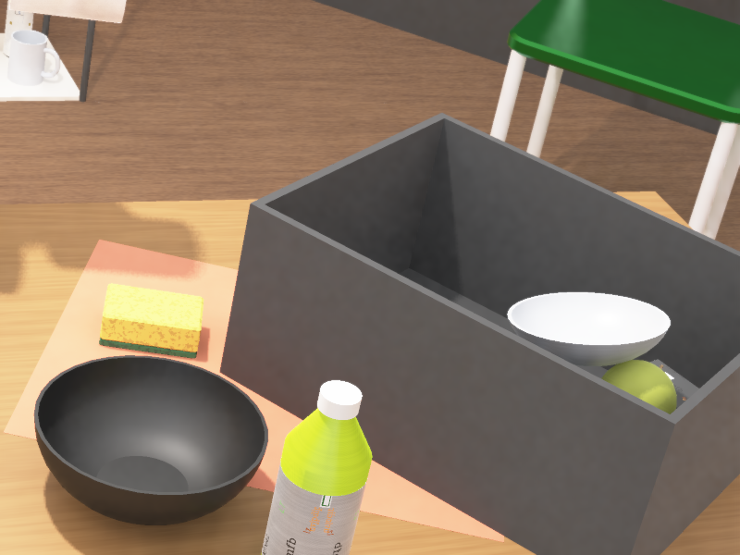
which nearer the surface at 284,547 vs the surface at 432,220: the surface at 284,547
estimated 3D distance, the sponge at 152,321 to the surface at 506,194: 36 centimeters
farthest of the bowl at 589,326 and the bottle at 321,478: the bowl
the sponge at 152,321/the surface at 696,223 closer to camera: the sponge at 152,321
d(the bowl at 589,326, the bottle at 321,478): 34 centimeters
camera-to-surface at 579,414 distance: 135 centimeters
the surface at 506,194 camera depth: 168 centimeters
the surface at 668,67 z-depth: 307 centimeters
